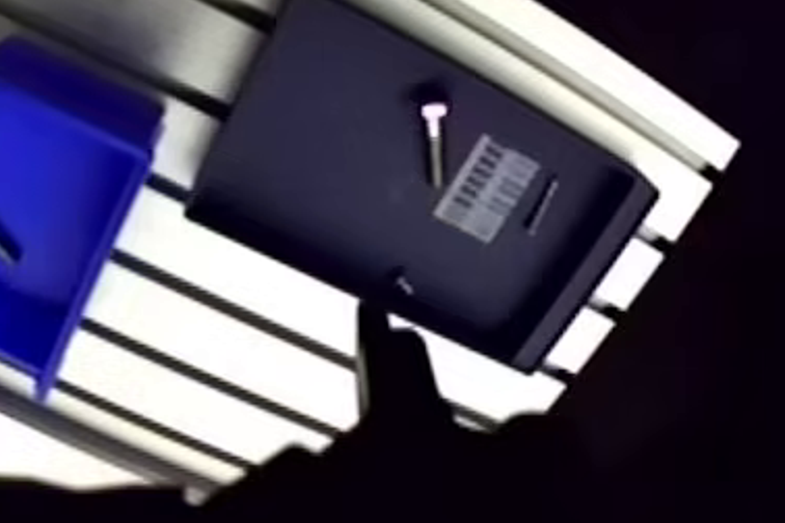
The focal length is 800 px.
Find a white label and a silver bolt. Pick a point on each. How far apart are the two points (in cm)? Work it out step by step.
White label: pixel (495, 187), depth ≈ 40.2 cm
Silver bolt: pixel (432, 140), depth ≈ 38.1 cm
Offset across the image ≈ 4.2 cm
Depth offset = 40.2 − 38.1 = 2.1 cm
Total distance = √(offset across the image² + depth offset²) = √(4.2² + 2.1²) = 4.7 cm
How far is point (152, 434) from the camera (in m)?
0.48
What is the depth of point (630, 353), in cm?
158.1
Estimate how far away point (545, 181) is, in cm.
40.1
